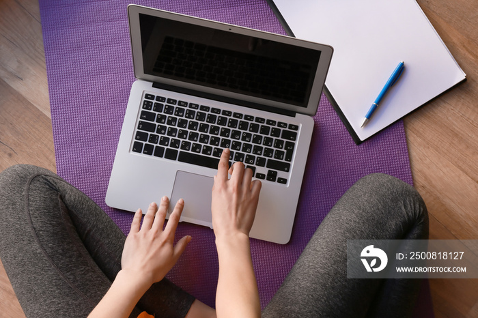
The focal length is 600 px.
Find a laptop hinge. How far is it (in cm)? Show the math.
Pixel: (224, 99)
Edges: (153, 83), (295, 114)
Apparent size = √((295 − 153)² + (114 − 83)²) = 145 px
True size ≈ 25.3 cm
Depth = focal length × true size / apparent size = 600 × 25.3 / 145 = 104.7 cm
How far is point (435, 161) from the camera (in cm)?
109.1
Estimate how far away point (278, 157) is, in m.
1.045
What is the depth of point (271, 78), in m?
0.991
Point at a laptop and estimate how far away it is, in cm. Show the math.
Pixel: (216, 115)
Edges: (118, 144), (321, 89)
Apparent size = √((321 − 118)² + (144 − 89)²) = 210 px
True size ≈ 36.4 cm
Depth = focal length × true size / apparent size = 600 × 36.4 / 210 = 104.0 cm
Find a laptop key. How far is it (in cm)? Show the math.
Pixel: (199, 160)
Edges: (178, 156), (218, 162)
Apparent size = √((218 − 178)² + (162 − 156)²) = 40 px
True size ≈ 7.1 cm
Depth = focal length × true size / apparent size = 600 × 7.1 / 40 = 106.5 cm
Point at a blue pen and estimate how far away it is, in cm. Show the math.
Pixel: (383, 91)
Edges: (360, 127), (403, 63)
Apparent size = √((403 − 360)² + (127 − 63)²) = 77 px
True size ≈ 13.8 cm
Depth = focal length × true size / apparent size = 600 × 13.8 / 77 = 107.5 cm
